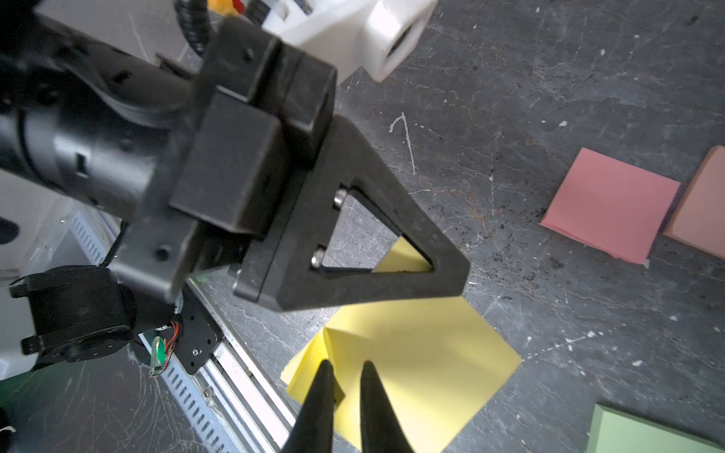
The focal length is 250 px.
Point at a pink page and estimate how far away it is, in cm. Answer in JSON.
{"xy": [613, 200], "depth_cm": 22.8}
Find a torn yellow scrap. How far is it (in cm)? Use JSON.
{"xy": [444, 361], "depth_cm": 11.1}
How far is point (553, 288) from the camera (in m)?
0.240
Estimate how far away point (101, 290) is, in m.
0.275
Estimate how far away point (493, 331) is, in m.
0.115
